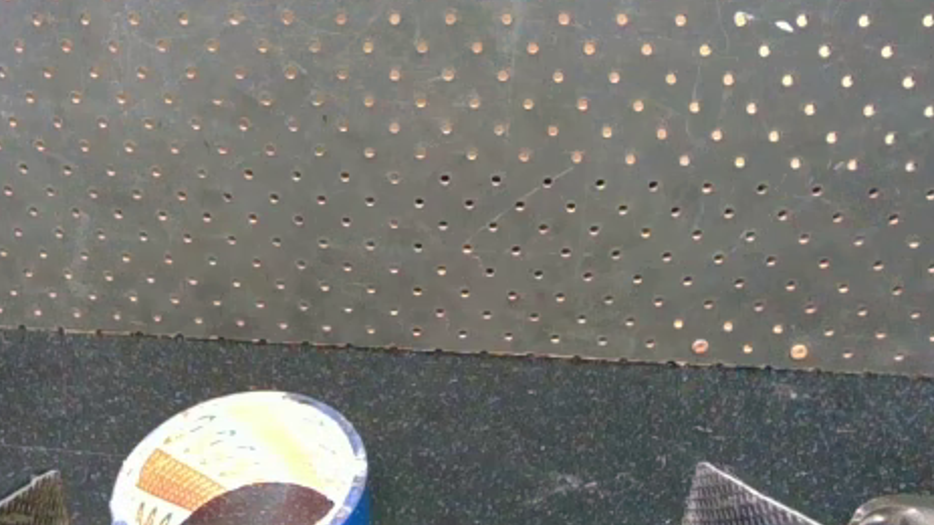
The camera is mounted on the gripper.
5.3 centimeters forward along the gripper axis — would that still leave it short of the tape roll at (x=243, y=513)? Yes or no?
Yes.

need to line the fingers up with the tape roll at (x=243, y=513), which way, left or right?
Left.

Tell me the up/down offset of the tape roll at (x=243, y=513) relative to the end effector's line of sight in the wrist image. Report lengths in centimetres.
Down by 15.1 centimeters.

